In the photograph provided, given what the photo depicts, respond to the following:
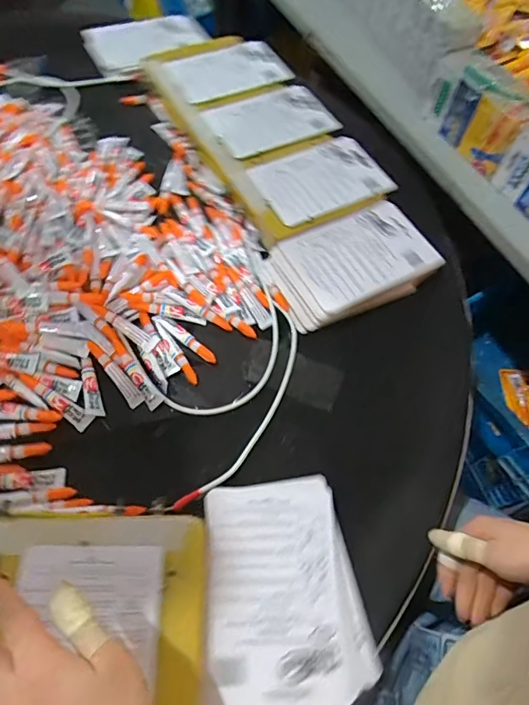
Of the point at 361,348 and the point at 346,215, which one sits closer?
the point at 361,348

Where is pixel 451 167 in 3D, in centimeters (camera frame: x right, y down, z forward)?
(29.0, -28.7, 70.5)

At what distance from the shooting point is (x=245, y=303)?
53.5 centimetres

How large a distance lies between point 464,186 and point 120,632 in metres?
0.729

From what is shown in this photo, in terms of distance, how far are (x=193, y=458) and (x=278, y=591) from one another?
0.143m

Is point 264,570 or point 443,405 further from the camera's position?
point 443,405

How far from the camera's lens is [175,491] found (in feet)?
1.415

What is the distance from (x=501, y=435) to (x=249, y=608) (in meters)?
0.567

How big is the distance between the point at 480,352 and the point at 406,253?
432 mm

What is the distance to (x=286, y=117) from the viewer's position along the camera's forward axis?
671 mm

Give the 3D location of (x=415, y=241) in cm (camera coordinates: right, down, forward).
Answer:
(19.2, -14.1, 57.9)

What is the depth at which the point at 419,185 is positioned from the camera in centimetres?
73.8

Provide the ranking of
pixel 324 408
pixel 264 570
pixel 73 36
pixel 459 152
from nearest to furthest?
pixel 264 570 < pixel 324 408 < pixel 459 152 < pixel 73 36

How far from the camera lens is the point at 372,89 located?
2.621 ft

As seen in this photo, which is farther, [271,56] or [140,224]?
[271,56]

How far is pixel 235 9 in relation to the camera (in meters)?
1.324

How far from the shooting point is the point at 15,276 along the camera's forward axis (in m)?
0.505

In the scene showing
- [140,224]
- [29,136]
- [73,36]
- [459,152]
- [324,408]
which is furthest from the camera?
[73,36]

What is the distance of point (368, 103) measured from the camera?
0.808 m

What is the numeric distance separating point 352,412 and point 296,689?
249mm

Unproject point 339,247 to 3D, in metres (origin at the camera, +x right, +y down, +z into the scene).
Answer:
(0.093, -0.130, 0.562)

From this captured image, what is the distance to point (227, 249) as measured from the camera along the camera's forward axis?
0.572 m

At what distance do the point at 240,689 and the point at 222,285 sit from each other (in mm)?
390
